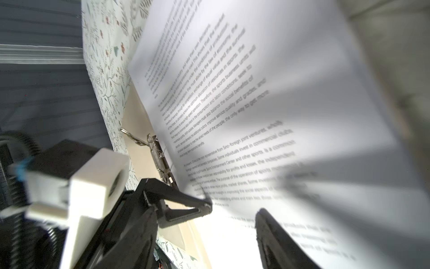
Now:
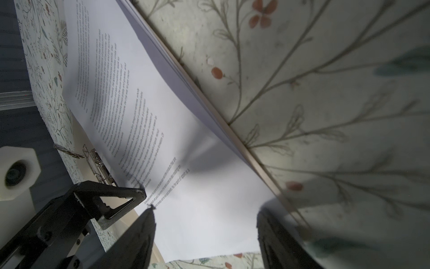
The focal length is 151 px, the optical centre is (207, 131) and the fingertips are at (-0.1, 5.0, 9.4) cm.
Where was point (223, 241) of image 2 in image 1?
out of view
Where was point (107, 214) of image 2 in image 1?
[167, 215]
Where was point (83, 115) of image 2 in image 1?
[150, 99]
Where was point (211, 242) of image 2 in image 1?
out of view
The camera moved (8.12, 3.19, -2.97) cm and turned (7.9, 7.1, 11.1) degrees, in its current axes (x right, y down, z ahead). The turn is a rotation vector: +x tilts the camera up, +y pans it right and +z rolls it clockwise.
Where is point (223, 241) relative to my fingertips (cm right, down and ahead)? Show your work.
Same point in image 1: out of view, so can't triangulate
Depth by eye ≈ 12.6 cm
Right of the camera ≈ 1.3 cm
Down from the camera ≈ 8.7 cm
Offset = (right, down, depth) - fingertips = (1.3, 8.7, 12.6) - (-0.1, 5.0, 9.4) = (1.4, 3.7, 3.2) cm
Would closing now pinch that exact spot? no
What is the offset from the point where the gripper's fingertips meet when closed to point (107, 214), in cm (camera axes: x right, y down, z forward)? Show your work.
Same point in image 1: (167, 215)
Lens distortion: small
With the camera's turn undone = (167, 215) rotated by (-7.9, -7.1, -11.1) degrees = (163, 258)
Shift in x = 163 - 107 = 56 px
Pixels from centre = 163 - 207 = -44 px
Depth = (focal length × move right - pixels from centre × move ahead) / shift = (151 × 8.12 - (-44) × (-2.97)) / 56 = (1226.12 - 130.68) / 56 = 1095.44 / 56 = 19.6 cm
Right of the camera ≈ -13.0 cm
Down from the camera ≈ 10.2 cm
Offset = (right, down, depth) - fingertips = (-13.0, 10.2, 19.6) - (-0.1, 5.0, 9.4) = (-12.9, 5.2, 10.2) cm
Would closing now pinch that exact spot? no
